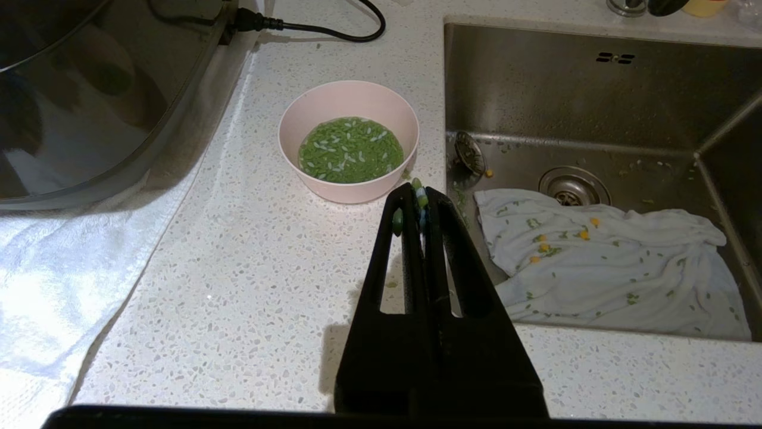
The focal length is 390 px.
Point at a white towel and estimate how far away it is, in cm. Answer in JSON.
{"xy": [59, 269], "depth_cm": 30.1}
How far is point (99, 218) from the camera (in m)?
0.321
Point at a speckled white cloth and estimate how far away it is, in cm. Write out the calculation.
Position in the image: (606, 263)
Edge pixels: (490, 253), (732, 273)
Size in the image = √((732 - 490)² + (273 - 253)²) = 243 px
Real size ≈ 35.9 cm
Distance = focal length × real size / size in the image = 390 × 35.9 / 243 = 57.6 cm
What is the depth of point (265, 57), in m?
0.444
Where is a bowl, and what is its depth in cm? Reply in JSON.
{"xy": [350, 143], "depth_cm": 37.0}
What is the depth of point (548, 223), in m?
0.574
